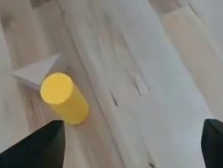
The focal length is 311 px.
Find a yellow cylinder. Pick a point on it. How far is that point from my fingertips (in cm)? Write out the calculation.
Where the fingertips would meet: pixel (135, 133), depth ≈ 10.9 cm
Yellow cylinder: pixel (65, 96), depth ≈ 26.7 cm
Ahead = object depth - fingertip depth = 26.7 - 10.9 = 15.8 cm
Right of the fingertips ≈ -4.5 cm
Down from the fingertips ≈ -0.5 cm
Distance = √(ahead² + right² + down²) = √(15.8² + (-4.5)² + (-0.5)²) = 16.4 cm
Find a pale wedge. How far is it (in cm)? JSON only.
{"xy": [37, 73], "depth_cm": 31.8}
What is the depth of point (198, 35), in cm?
33.5
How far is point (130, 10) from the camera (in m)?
0.364
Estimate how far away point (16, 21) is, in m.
0.389
